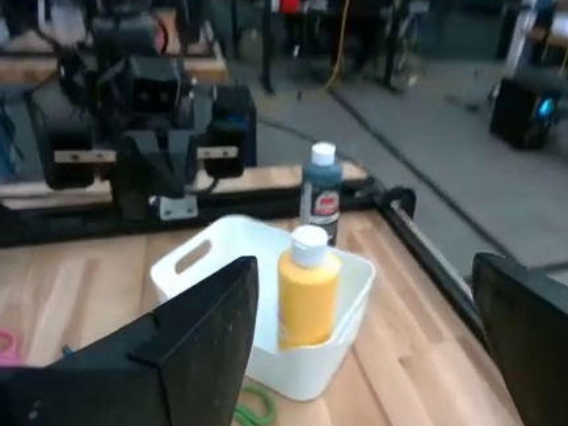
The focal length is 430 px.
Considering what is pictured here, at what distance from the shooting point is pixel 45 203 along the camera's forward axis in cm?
66.4

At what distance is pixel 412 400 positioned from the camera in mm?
393

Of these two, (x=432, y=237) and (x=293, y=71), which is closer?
(x=432, y=237)

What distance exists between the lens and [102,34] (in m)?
0.43

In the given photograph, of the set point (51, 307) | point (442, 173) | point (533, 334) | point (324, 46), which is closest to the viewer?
point (533, 334)

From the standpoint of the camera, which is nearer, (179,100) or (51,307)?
(179,100)

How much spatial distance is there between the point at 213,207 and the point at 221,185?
9.3 cm

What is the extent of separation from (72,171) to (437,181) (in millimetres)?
2689

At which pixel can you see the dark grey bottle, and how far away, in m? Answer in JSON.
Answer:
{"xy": [320, 192], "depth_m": 0.512}

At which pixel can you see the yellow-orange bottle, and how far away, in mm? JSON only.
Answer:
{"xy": [308, 287], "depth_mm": 327}

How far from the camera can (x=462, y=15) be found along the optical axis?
476.8cm

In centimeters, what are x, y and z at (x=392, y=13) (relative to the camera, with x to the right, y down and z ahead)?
(114.8, -210.4, 436.8)

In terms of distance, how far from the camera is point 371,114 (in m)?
3.96

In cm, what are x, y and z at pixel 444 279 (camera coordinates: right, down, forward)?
(20.3, 8.5, 52.3)

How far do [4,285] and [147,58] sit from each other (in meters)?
0.33

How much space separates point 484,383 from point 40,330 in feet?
1.50

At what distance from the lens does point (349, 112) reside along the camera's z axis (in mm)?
4003

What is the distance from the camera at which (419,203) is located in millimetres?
2575

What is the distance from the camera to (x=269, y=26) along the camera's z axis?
435.5 centimetres
